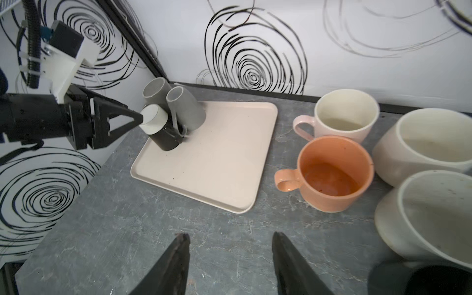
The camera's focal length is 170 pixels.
In the approach direction, what's the distance between the fingertips and the orange mug at (331, 176)? Tell me briefly.
17.6 centimeters along the approach axis.
What's the distance to the white mug at (426, 141) from the camera position? Tell me briefly.
23.8 centimeters from the camera.
Project the fingertip-to-black mug at (156, 126) vector onto the approach axis: how long is it? Tell me briefly.
Around 33.7 centimeters to go.
How far should the hand move laterally to line up with the orange mug at (331, 176)? Tell me briefly.
About 18.4 centimeters to the right.
